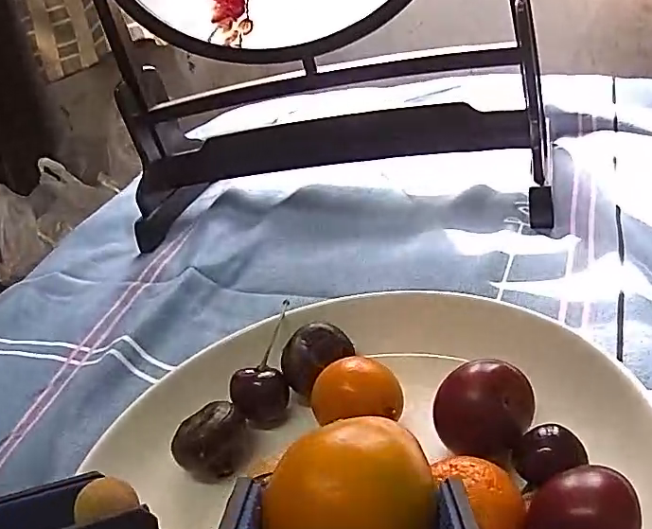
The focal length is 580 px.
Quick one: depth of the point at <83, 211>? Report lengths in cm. 125.4 centimetres
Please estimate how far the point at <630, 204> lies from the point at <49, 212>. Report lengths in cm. 122.9 centimetres
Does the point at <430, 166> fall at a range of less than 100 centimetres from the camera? yes
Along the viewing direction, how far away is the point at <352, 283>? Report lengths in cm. 38.0 centimetres
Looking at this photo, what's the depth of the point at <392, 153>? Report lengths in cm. 46.5 centimetres
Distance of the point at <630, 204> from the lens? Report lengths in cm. 37.0 centimetres
